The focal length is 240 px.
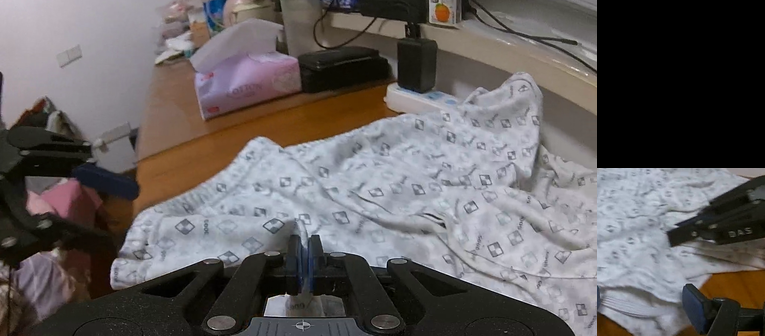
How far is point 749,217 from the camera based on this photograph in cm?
20.7

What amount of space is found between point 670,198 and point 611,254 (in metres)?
0.161

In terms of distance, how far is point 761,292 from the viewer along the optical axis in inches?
10.40

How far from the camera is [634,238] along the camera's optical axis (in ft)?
0.893

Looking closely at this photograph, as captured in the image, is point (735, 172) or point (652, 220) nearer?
point (652, 220)

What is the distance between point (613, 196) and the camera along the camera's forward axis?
0.344 m

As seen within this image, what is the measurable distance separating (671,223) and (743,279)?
0.407 ft

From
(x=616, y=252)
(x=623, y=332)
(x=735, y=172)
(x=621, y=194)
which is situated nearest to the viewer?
(x=623, y=332)

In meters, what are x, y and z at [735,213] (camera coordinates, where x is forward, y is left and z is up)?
(0.225, -0.053, 0.036)

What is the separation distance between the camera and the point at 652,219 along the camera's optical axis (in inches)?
12.24

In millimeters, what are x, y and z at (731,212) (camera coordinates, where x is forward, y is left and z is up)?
(229, -50, 38)

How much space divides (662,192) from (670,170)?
13.5 centimetres

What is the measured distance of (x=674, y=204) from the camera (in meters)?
0.362

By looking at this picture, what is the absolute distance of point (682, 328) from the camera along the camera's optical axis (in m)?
0.205

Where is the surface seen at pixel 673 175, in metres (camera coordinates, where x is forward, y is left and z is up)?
(0.492, 0.014, 0.163)

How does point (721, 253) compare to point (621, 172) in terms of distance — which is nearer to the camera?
point (721, 253)

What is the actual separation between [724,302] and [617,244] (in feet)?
0.599

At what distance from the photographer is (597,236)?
257mm

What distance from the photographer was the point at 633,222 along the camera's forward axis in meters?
0.291

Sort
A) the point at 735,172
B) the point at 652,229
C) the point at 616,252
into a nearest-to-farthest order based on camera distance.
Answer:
the point at 616,252
the point at 652,229
the point at 735,172

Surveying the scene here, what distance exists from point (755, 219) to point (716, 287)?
0.092 m

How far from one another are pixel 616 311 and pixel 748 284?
0.153 metres

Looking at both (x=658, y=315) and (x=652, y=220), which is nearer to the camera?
(x=658, y=315)
